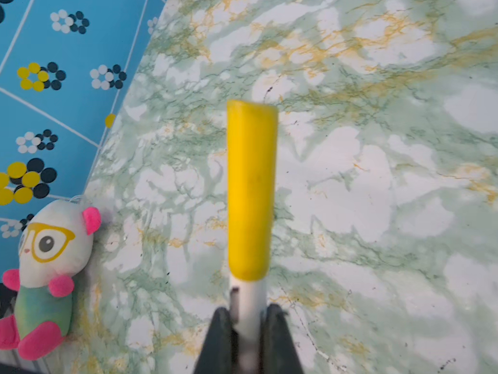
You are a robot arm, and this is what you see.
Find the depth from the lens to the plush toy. approx. 45 cm
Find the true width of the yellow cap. approx. 1 cm
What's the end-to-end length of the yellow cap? approx. 4 cm
